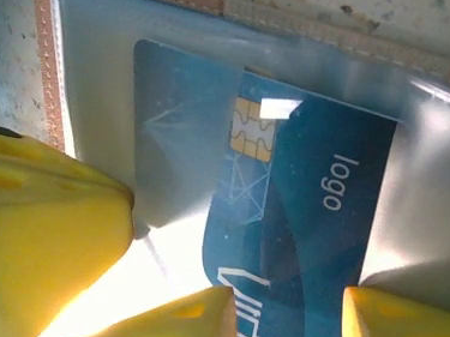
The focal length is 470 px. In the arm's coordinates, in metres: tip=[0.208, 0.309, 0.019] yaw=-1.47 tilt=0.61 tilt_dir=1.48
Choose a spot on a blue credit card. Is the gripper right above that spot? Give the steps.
Blue credit card: pixel (317, 191)
Going straight down, the gripper lands at: (306, 293)
Gap right in the image ≈ 0.003 m
Gap up in the image ≈ 0.025 m
Image right, in the arm's axes = (cos(yaw), sin(yaw)) = (cos(-1.47), sin(-1.47)) = (0.101, -0.995)
Image up, in the arm's axes = (-sin(yaw), cos(yaw)) = (0.995, 0.101)
Move = gap right × image right + gap up × image up = 0.003 × (0.101, -0.995) + 0.025 × (0.995, 0.101) = (0.025, 0.000) m
Target = tip + move = (0.208, 0.309) + (0.025, 0.000) = (0.233, 0.309) m
Length of the move = √(0.025² + 0.000²) = 0.025 m
Lined up (within 0.02 m)? 0.025 ≥ 0.02, so no
